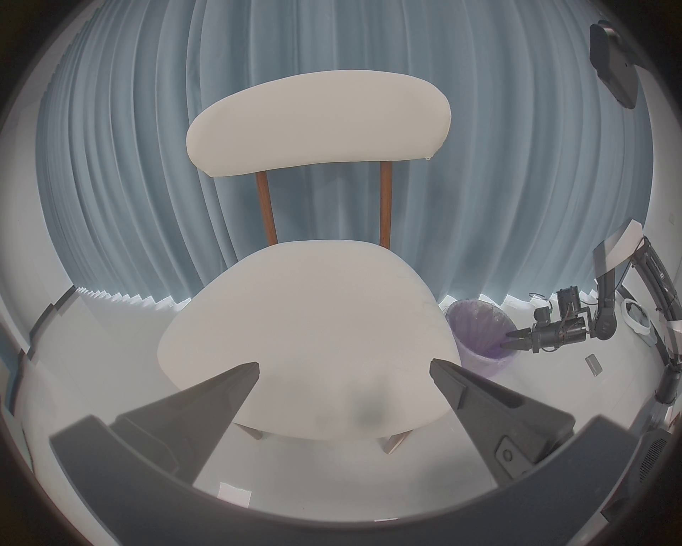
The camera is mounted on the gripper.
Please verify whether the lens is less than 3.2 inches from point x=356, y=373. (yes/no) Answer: no
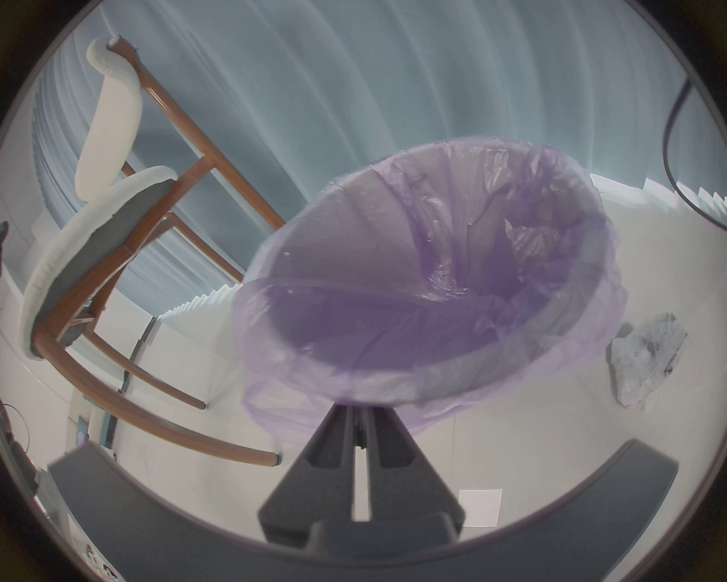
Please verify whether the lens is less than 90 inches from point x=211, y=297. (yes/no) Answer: yes
